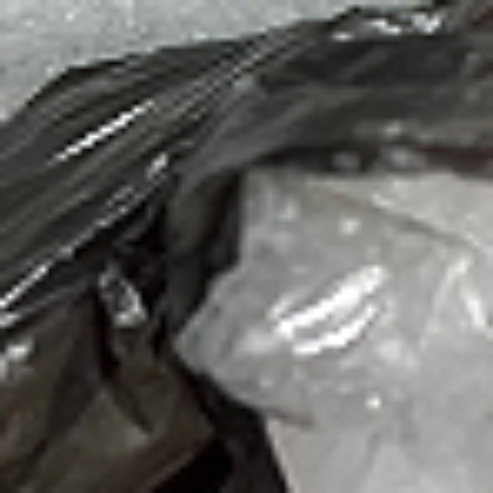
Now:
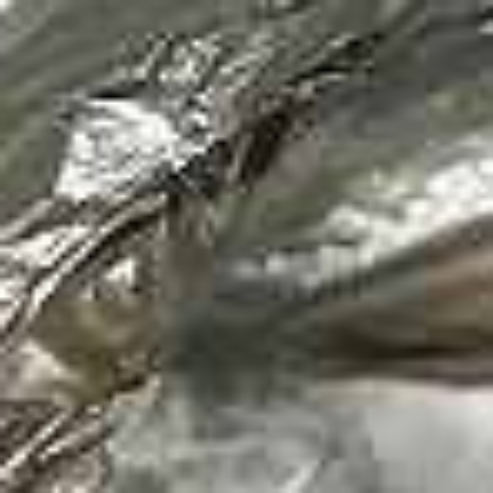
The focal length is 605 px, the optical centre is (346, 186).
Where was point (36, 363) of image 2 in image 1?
out of view
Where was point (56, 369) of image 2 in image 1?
out of view
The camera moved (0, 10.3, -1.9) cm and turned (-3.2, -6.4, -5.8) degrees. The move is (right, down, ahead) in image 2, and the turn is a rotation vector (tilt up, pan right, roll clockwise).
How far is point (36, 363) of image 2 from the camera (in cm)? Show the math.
Match in image 1: out of view, so can't triangulate
Estimated depth: about 13.2 cm
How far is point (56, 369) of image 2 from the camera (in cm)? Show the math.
Match in image 1: out of view, so can't triangulate
Estimated depth: about 13.2 cm
